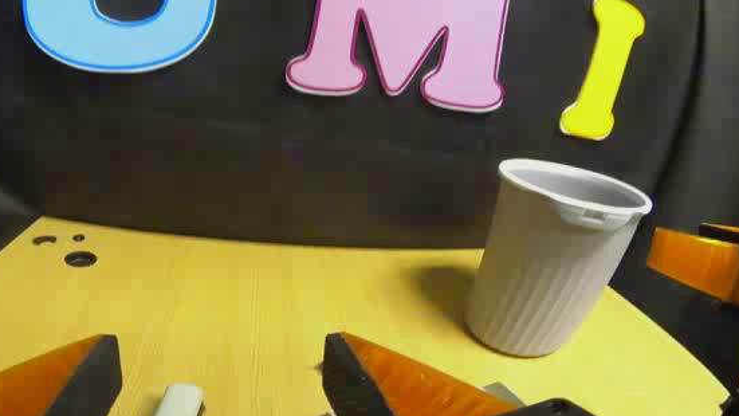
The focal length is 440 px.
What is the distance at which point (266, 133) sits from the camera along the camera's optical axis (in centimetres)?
58.5

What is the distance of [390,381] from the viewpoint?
4.68 inches

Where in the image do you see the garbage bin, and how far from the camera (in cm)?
(550, 261), 44.2 cm

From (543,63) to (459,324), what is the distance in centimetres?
43.0

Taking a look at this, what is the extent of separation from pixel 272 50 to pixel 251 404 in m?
0.485

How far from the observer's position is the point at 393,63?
1.834 ft

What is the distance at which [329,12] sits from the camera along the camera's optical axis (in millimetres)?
503

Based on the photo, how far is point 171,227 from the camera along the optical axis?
636 millimetres

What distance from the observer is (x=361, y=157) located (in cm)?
64.1

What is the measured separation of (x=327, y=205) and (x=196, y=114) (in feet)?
0.850

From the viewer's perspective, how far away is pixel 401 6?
0.517 m

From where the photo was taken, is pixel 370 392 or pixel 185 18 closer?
pixel 370 392

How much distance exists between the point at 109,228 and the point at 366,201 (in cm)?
43.3

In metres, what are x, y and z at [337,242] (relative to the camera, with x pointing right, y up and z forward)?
(-0.052, -0.064, 0.718)

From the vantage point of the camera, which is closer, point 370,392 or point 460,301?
point 370,392

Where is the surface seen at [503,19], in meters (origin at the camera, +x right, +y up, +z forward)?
(0.212, 0.282, 0.542)

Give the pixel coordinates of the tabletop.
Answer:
(244, 301)

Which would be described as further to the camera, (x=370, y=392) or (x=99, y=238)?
(x=99, y=238)

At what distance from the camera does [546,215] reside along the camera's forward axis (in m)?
0.430
